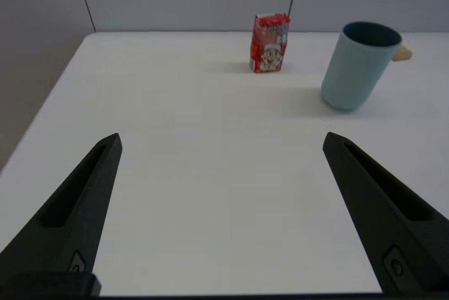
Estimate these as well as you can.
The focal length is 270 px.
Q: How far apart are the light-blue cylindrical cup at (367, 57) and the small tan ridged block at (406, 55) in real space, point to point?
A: 0.24 m
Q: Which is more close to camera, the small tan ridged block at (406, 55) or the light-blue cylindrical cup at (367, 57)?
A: The light-blue cylindrical cup
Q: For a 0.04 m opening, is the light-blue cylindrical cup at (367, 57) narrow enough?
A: No
